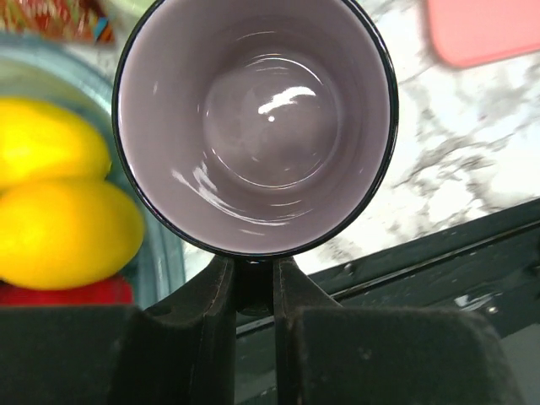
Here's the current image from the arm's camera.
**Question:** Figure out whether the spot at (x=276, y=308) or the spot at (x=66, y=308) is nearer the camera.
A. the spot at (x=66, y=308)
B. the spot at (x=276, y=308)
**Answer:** A. the spot at (x=66, y=308)

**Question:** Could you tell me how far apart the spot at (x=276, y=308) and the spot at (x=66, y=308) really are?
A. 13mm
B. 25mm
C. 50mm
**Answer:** C. 50mm

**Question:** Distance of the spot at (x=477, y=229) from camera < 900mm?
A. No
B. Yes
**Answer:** B. Yes

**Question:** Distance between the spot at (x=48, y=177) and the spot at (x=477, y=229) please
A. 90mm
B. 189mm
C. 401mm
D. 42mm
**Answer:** C. 401mm

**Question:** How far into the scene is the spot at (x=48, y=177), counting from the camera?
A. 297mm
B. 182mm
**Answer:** B. 182mm

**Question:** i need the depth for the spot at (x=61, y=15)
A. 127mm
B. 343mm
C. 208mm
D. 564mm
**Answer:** C. 208mm

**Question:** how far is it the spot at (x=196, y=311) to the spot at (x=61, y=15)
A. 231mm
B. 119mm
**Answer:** A. 231mm

